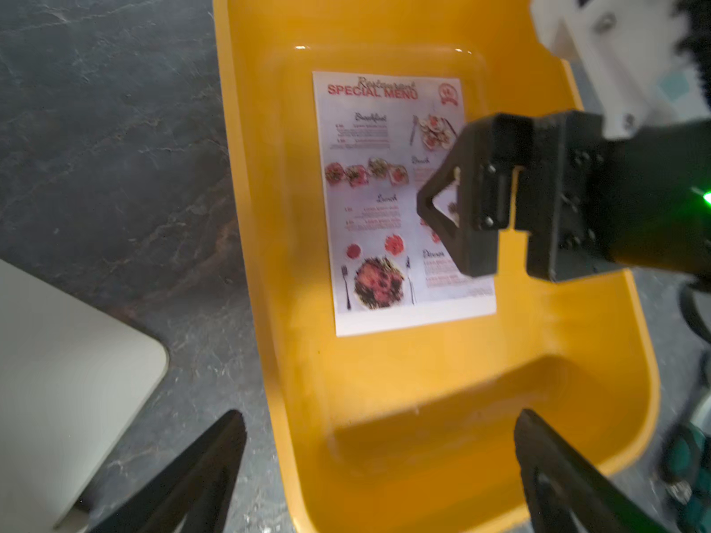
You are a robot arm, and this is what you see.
**For a straight-on approach to the paper near (x=389, y=123), what lateral and vertical repositioning does the gripper need first in centimeters? Tell me briefly.**
About 1.1 cm right and 6.9 cm up.

**if the hand moves 10 cm straight ahead, does it still fall short of the paper near (x=389, y=123)**
yep

**Teleop check — nudging the hand 6 cm forward, would it still be short of the yellow tray near (x=394, y=409)?**
yep

**Tell me the sideways offset of the yellow tray near (x=394, y=409) relative to the end effector. [centimeters] Tell me briefly.**
About 1.4 cm right.

